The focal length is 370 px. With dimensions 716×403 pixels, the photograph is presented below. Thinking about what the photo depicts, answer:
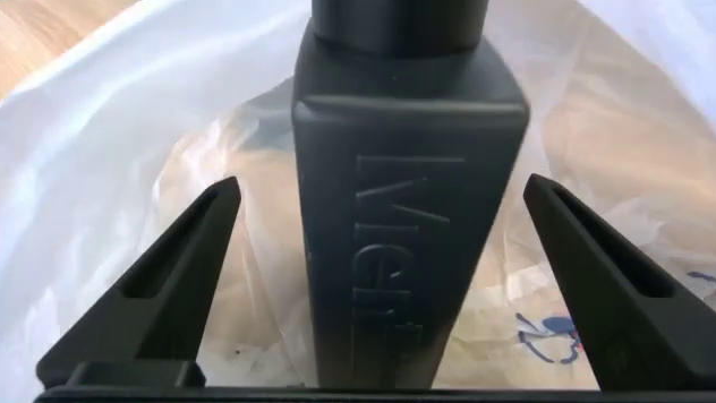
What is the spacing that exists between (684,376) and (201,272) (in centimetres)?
10.0

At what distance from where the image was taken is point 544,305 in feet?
0.461

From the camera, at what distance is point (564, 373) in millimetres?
123

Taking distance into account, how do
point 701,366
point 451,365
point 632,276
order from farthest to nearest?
point 451,365 > point 632,276 > point 701,366

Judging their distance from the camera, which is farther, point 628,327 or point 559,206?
point 559,206

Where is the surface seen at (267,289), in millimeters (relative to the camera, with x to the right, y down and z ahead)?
(-33, 32, 136)

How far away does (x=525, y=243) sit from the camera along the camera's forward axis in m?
0.160

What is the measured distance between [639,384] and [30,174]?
0.959ft

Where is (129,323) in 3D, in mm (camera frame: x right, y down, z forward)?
(-43, 23, 69)

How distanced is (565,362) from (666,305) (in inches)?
2.55

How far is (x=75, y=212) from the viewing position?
0.641 ft

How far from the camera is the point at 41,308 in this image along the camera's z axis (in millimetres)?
153

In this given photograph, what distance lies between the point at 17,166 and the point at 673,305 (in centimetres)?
30.9

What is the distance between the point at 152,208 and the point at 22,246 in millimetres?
59

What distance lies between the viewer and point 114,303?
0.073 m

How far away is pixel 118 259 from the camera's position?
0.174 m

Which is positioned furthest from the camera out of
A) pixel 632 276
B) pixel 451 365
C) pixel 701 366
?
pixel 451 365

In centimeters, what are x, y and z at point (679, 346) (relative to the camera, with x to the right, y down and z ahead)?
(5.6, 2.5, 6.4)

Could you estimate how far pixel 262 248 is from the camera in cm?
14.7

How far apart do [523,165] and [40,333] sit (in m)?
0.227

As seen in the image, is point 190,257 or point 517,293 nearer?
point 190,257

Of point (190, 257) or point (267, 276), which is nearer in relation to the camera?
point (190, 257)

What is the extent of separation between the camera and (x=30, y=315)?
151 millimetres
